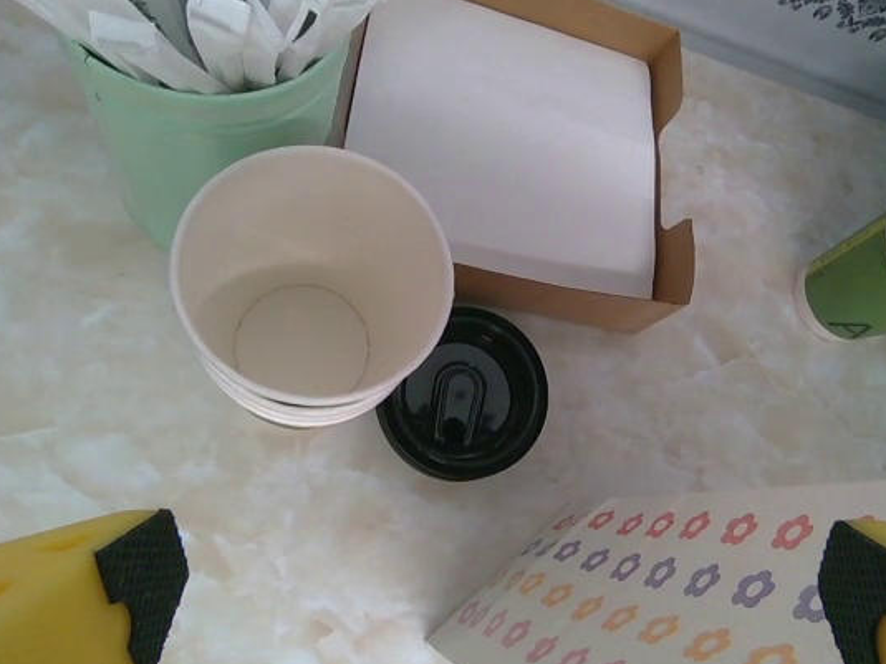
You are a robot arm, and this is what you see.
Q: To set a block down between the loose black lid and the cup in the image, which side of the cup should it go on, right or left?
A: Left.
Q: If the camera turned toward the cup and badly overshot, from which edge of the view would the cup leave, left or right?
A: Left.
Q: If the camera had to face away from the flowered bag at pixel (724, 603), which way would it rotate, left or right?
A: Left.
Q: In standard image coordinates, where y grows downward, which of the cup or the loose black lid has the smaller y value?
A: The cup.
